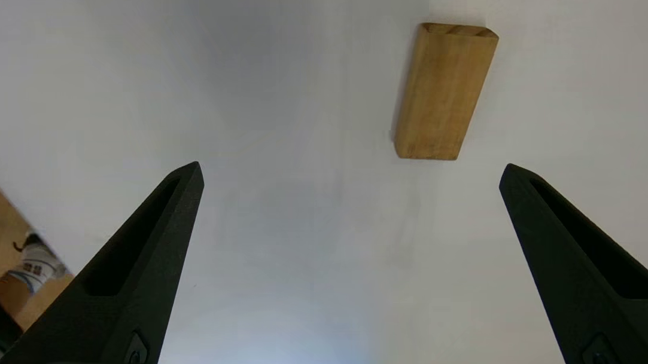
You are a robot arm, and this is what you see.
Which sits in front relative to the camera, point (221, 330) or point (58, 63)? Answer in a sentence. Point (58, 63) sits closer.
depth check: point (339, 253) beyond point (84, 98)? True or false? True
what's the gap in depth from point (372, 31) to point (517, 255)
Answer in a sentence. Depth difference is 10.5 centimetres.
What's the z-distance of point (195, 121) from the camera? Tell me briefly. 22.0 centimetres, roughly.
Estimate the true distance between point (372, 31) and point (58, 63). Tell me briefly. Somewhere around 16.2 centimetres.
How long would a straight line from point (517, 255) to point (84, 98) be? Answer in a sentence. That's roughly 31.6 centimetres.
